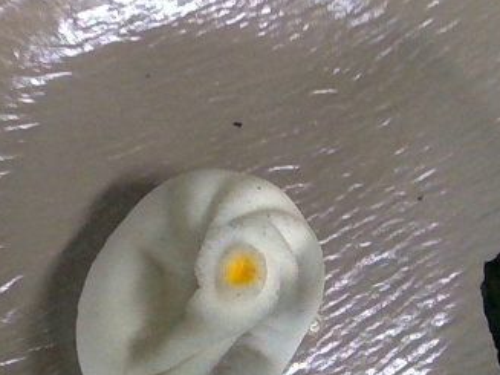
The lateral offset of the cream-white bun from the gripper fingertips is 0.3cm left.
The distance between the lens and the cream-white bun is 11.0cm.
For the arm to point straight at the cream-white bun, its up/down shift in the gripper's own frame is 1.0cm down.
